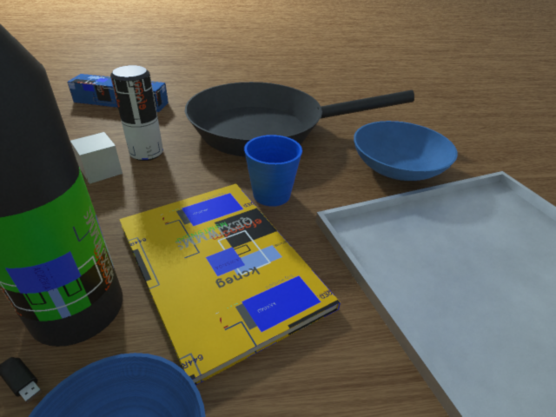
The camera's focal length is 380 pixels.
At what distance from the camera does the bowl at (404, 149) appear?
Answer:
0.642m
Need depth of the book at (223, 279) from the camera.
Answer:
0.400m
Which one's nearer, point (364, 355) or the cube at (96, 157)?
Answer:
point (364, 355)
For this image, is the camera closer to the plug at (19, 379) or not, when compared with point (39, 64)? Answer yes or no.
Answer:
no
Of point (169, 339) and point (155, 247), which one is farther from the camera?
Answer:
point (155, 247)
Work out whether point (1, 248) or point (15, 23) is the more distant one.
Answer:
point (15, 23)
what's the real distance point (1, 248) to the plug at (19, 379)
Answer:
0.124m
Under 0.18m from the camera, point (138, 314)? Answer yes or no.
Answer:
no
